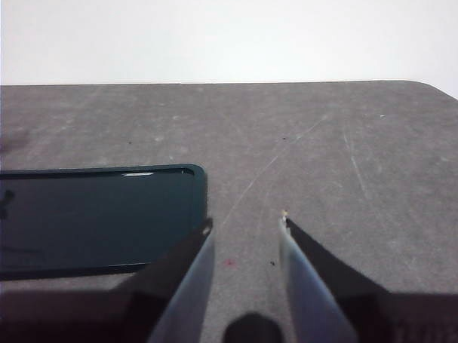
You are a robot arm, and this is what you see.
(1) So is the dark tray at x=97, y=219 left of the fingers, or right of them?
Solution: To center on the dark tray at x=97, y=219, the arm must translate left.
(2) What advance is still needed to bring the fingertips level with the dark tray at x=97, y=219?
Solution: The axial distance from the jaws to the dark tray at x=97, y=219 is 18.9 cm.
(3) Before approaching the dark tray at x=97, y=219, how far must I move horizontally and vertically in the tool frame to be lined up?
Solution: In the end effector's frame, pointing the fingers straight at the dark tray at x=97, y=219 calls for a shift of 14.8 cm left and 10.4 cm down.
